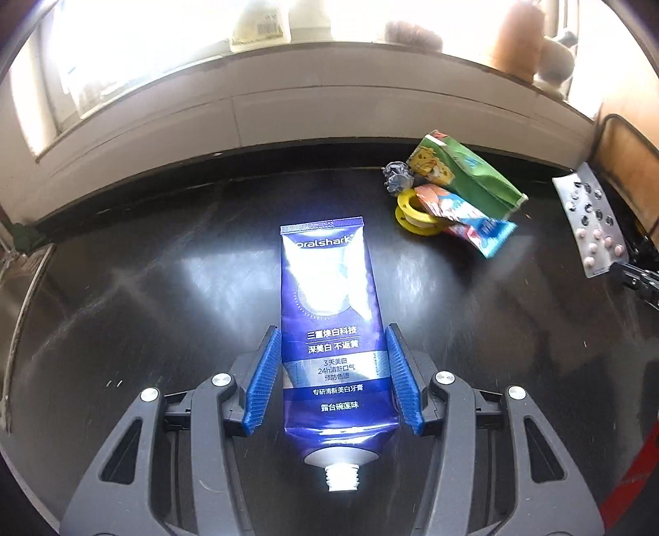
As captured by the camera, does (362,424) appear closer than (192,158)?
Yes

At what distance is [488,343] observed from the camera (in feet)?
0.562

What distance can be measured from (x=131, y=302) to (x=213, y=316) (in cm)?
10.7

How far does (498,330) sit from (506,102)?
32.6 cm

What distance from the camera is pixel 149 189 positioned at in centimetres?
30.0

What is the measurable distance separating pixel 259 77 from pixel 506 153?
1.247 feet

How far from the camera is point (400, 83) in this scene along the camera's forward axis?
0.243 meters

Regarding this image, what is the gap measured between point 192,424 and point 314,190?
273mm

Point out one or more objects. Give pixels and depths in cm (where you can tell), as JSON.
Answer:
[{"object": "green carton", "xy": [466, 173], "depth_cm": 22.2}, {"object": "yellow ring", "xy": [412, 215]}, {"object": "colourful snack wrapper", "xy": [466, 223], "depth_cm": 21.0}, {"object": "black table", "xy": [165, 289], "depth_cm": 20.8}, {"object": "blue toothpaste tube", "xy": [330, 313], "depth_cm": 12.2}, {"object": "crumpled grey wrapper", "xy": [398, 177], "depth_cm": 25.9}]

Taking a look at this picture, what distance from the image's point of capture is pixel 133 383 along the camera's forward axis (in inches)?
5.88

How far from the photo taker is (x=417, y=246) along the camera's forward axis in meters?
0.234

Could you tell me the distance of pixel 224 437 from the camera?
51 millimetres

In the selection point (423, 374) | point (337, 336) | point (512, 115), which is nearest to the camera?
point (423, 374)

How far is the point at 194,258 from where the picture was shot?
9.06 inches

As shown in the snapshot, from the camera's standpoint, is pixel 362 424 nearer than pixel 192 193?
Yes

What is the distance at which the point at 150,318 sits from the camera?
0.188 metres

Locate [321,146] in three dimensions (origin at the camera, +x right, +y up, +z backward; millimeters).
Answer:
(-13, 155, -298)

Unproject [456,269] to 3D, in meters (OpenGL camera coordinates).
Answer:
(0.116, -0.001, -0.216)
